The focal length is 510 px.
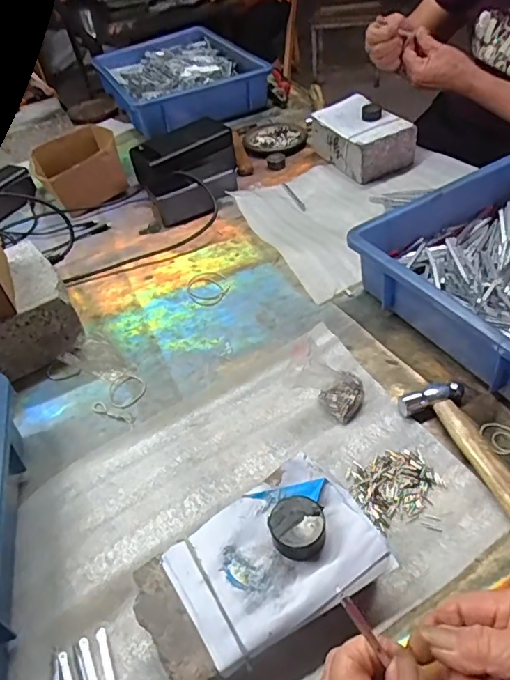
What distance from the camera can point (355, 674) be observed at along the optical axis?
25.4 centimetres

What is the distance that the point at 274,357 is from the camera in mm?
541

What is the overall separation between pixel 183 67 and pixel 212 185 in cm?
49.3

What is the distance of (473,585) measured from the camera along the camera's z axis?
36.9 cm

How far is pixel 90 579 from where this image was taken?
39.1 centimetres

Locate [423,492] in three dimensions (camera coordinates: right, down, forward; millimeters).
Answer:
(139, 125, 422)

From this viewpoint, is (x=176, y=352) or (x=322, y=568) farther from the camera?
(x=176, y=352)

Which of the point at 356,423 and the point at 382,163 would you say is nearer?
the point at 356,423

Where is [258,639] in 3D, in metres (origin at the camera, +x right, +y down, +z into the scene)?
(0.002, 0.189, 0.323)

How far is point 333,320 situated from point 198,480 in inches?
9.41

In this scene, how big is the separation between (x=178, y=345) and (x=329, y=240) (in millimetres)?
235

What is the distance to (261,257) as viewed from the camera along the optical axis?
0.67 m

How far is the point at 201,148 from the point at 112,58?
21.67 inches

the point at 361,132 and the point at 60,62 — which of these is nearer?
the point at 361,132

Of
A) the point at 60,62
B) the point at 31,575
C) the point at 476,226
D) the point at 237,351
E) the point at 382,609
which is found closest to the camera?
the point at 382,609

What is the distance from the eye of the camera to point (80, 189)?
75.7 centimetres

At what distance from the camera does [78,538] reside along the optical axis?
0.41m

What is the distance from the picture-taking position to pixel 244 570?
35.2 centimetres

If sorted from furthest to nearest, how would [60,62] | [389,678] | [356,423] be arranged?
[60,62], [356,423], [389,678]

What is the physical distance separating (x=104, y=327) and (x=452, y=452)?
394mm

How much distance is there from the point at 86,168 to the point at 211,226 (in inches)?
8.00

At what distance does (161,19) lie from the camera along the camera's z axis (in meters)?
1.79

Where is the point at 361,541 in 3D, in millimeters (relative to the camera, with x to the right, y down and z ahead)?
(74, 140, 359)
